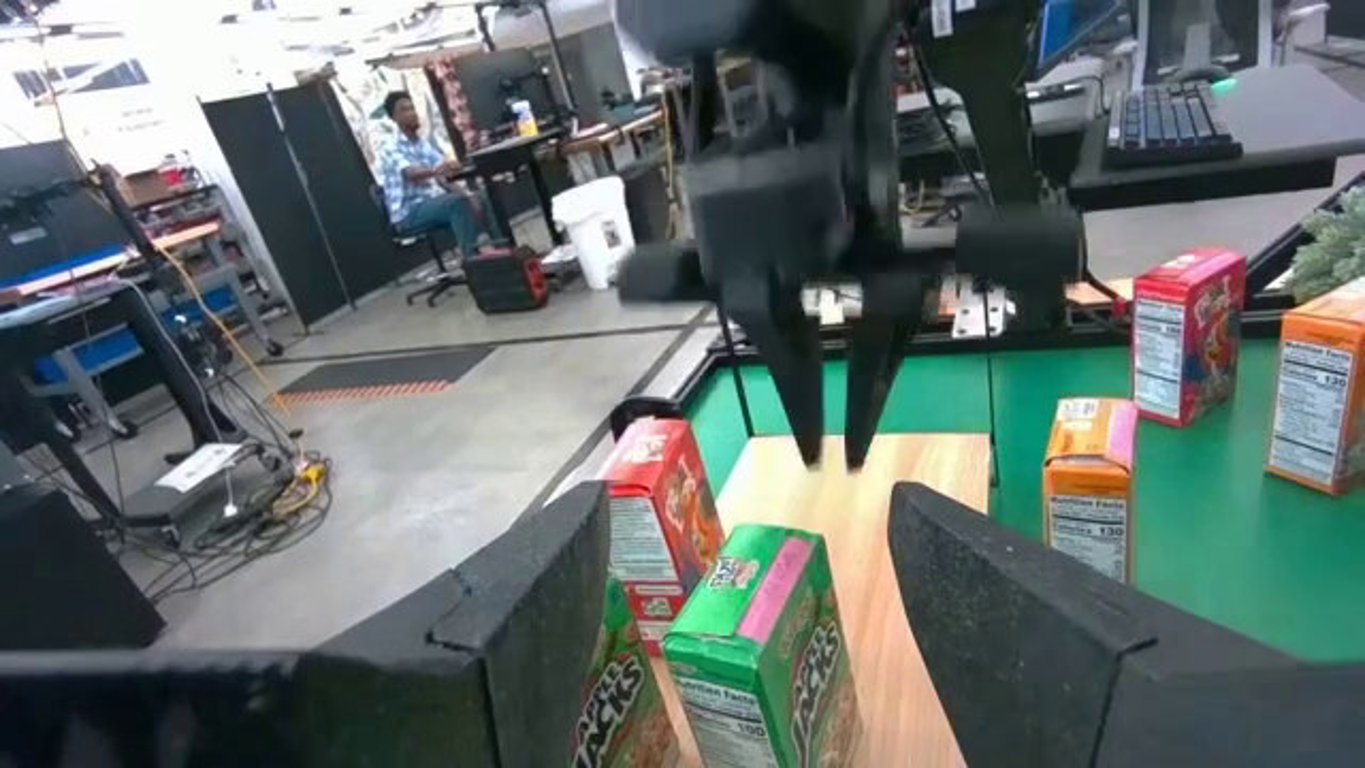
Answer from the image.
Input: Any idea how wide the red box at (x=1186, y=295) is?
[A] 8 cm
[B] 19 cm
[C] 29 cm
[D] 13 cm
Output: A
Input: Which of the green cereal box at (x=756, y=653) and the red box at (x=1186, y=295) is at the greater distance from the camera?
[A] the green cereal box
[B] the red box
Output: B
Input: What is the distance between the green cereal box at (x=756, y=653) and the red box at (x=1186, y=295), measured point to point?
[A] 142 cm
[B] 46 cm
[C] 81 cm
[D] 26 cm
Output: B
